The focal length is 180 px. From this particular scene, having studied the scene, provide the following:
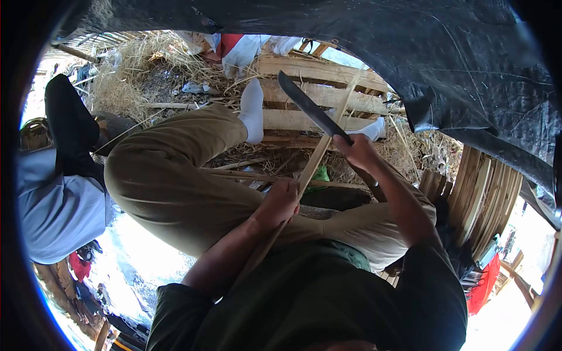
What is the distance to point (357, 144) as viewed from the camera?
0.435 m

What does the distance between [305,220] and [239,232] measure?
0.195 m

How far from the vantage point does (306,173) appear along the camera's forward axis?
420mm

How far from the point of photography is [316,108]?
0.451 metres

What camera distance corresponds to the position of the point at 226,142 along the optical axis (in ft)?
1.610

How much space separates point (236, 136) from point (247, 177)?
11.62 inches

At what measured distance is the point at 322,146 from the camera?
46.2 centimetres

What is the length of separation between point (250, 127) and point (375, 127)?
1.628 ft

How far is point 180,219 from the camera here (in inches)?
11.11

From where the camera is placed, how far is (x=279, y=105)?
2.618ft

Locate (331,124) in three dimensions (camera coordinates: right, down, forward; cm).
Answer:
(10.2, -13.3, 46.0)

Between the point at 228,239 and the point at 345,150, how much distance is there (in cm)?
35.1

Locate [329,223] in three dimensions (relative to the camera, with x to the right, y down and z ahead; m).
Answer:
(0.097, 0.131, 0.460)

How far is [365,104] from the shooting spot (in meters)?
0.723

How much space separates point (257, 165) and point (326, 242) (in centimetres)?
69.7

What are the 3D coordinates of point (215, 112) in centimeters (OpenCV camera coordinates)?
(-23.4, -18.5, 48.3)

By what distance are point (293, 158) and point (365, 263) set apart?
0.739 metres

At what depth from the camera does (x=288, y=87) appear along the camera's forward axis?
43.8 cm
